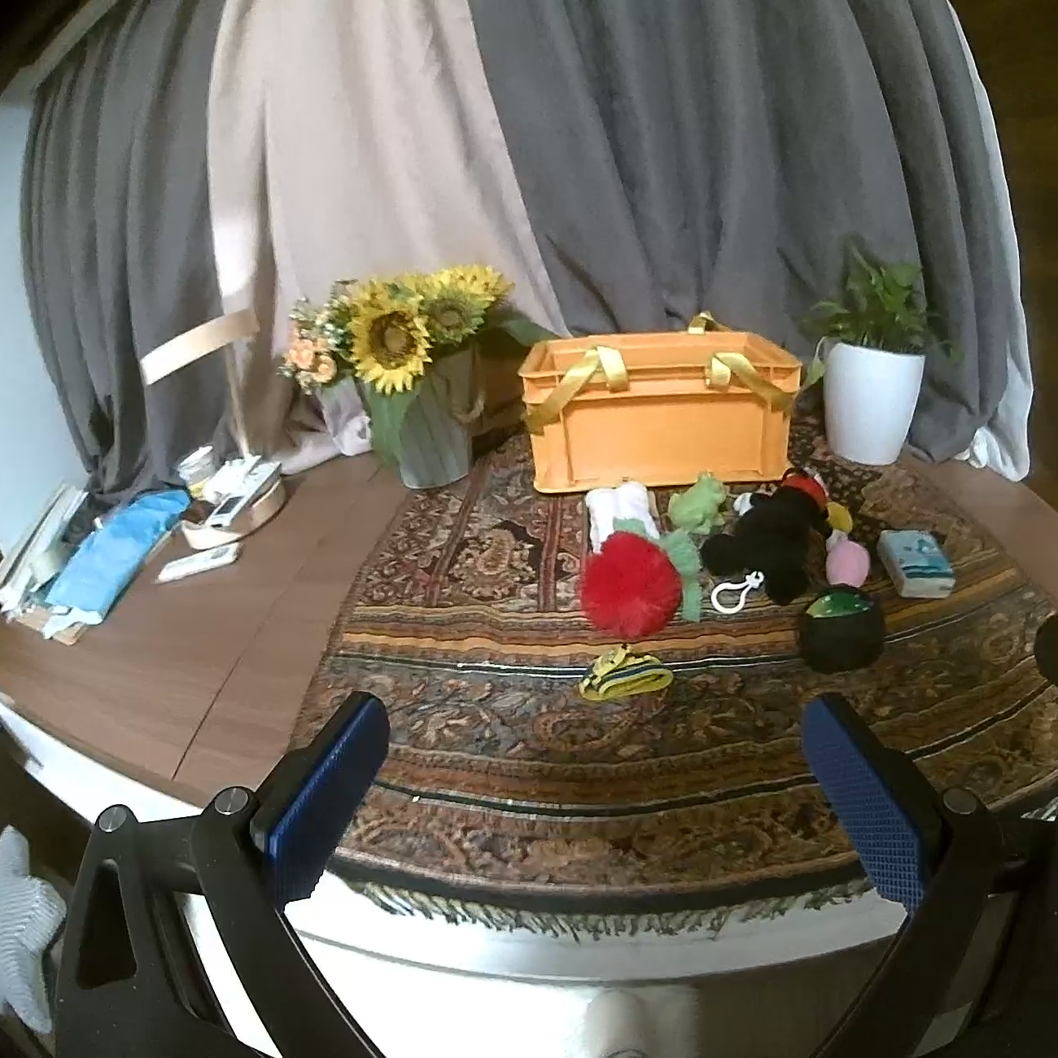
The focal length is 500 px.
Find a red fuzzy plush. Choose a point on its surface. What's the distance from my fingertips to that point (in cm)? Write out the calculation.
Where the fingertips would meet: at (593, 683), depth: about 13.1 cm
Red fuzzy plush: at (630, 578), depth: about 33.9 cm
Forward = object depth - fingertip depth = 33.9 - 13.1 = 20.8 cm
Right of the fingertips: about 2.4 cm
Down from the fingertips: about -1.7 cm
Total distance = sqrt(forward^2 + right^2 + down^2) = sqrt(20.8^2 + 2.4^2 + (-1.7)^2) = 21.0 cm
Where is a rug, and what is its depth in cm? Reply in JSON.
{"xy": [521, 802], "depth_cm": 25.9}
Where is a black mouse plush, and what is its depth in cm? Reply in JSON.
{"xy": [765, 541], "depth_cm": 39.1}
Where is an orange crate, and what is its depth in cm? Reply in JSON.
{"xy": [684, 405], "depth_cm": 49.2}
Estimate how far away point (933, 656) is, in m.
0.31
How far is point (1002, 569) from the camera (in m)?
0.38
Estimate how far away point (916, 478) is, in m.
0.54
